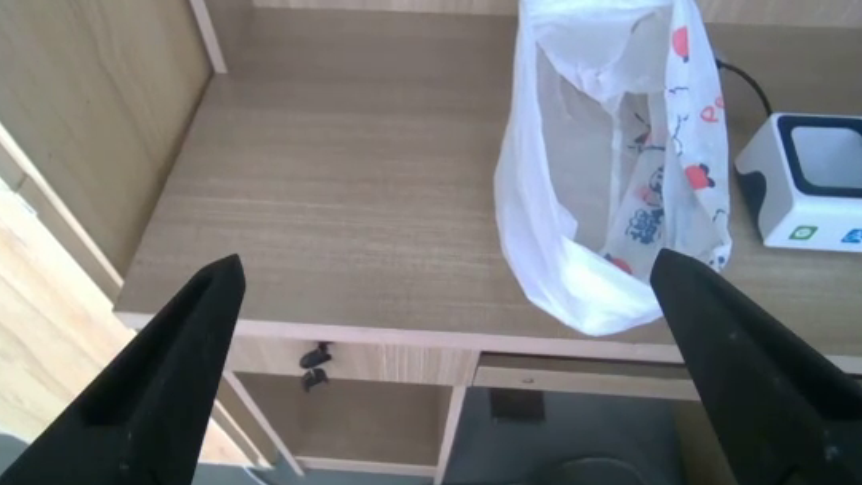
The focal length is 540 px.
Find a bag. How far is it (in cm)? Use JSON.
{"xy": [614, 166], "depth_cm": 52.8}
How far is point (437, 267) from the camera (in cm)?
46.5
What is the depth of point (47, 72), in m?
0.377
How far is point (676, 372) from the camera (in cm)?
51.0
